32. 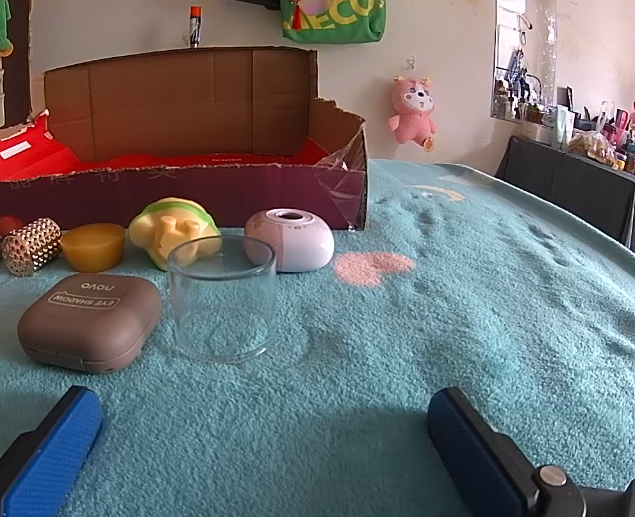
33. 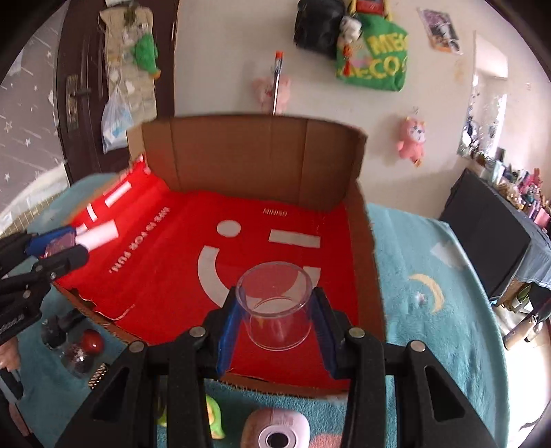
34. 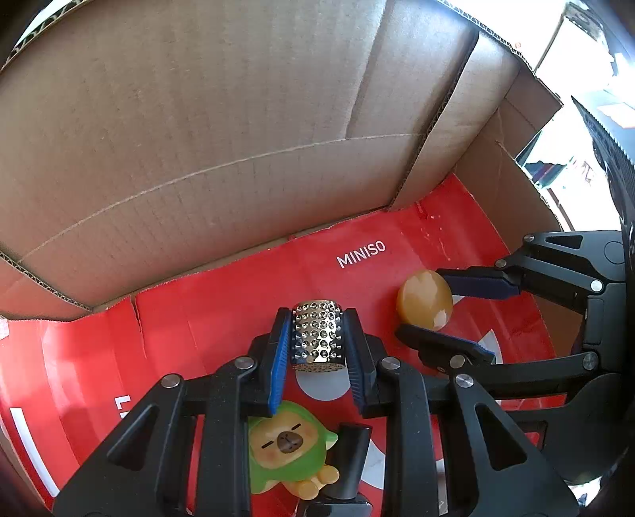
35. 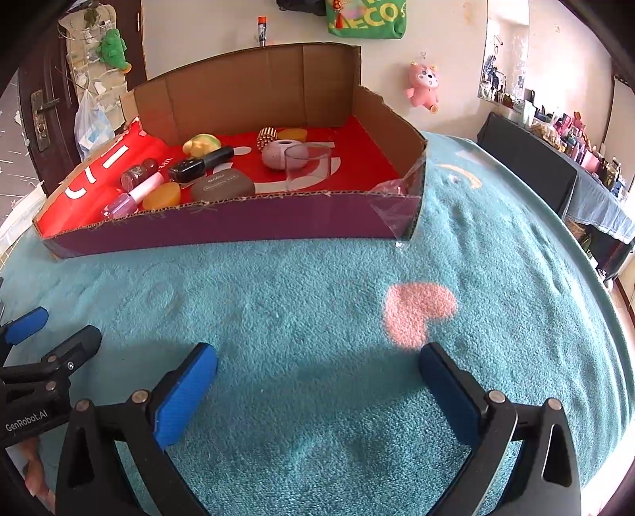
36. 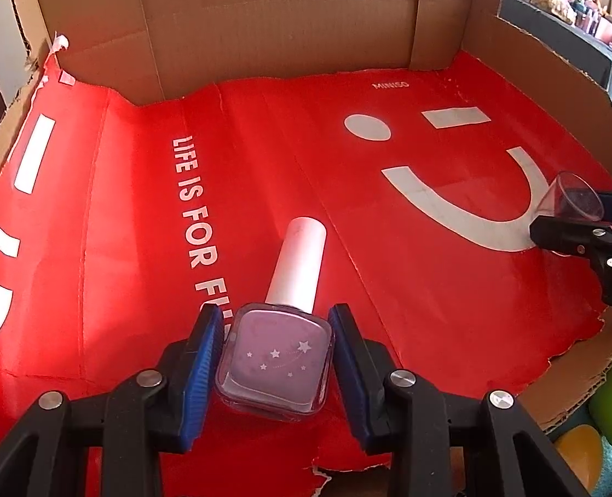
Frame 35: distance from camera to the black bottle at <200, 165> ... 20.3 cm
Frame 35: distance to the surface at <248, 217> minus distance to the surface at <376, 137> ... -6.2 cm
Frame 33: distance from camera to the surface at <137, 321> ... 15.9 cm
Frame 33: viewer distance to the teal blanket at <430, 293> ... 21.1 cm
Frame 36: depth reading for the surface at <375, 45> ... 23.8 cm
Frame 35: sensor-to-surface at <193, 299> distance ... 12.9 cm
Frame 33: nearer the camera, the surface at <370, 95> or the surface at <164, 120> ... the surface at <164, 120>
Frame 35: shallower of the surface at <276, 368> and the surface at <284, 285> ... the surface at <276, 368>
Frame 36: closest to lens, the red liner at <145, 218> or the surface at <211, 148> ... the red liner at <145, 218>
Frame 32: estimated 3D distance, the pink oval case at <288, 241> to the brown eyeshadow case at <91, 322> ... 9.9 cm
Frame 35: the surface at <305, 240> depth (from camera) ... 15.8 cm
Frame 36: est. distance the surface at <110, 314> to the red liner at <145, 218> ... 5.6 cm
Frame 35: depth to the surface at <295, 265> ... 14.5 cm
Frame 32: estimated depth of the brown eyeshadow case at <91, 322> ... 11.2 cm
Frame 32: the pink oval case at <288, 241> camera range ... 18.6 cm
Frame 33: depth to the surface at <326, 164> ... 26.9 cm
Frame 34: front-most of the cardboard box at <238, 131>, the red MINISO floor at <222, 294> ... the cardboard box
